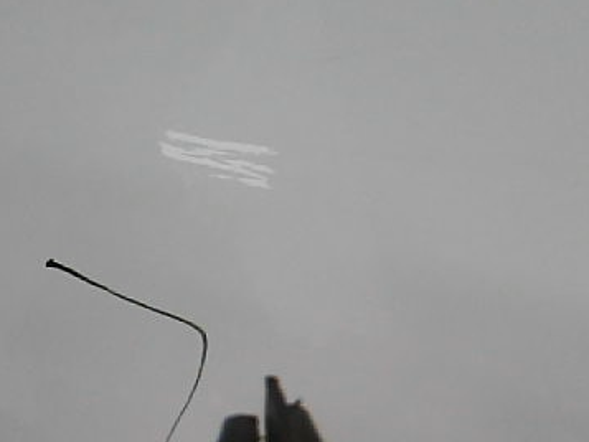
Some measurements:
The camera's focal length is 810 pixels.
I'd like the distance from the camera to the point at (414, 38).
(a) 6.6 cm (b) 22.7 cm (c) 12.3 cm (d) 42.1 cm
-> d
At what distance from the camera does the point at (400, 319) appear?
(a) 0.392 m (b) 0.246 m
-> a
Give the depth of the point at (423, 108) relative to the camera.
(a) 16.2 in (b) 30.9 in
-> a
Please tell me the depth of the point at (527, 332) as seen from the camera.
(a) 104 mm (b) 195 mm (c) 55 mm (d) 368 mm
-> d
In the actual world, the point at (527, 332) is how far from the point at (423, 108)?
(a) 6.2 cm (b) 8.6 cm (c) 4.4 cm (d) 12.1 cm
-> d
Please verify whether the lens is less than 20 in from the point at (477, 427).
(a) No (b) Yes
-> b
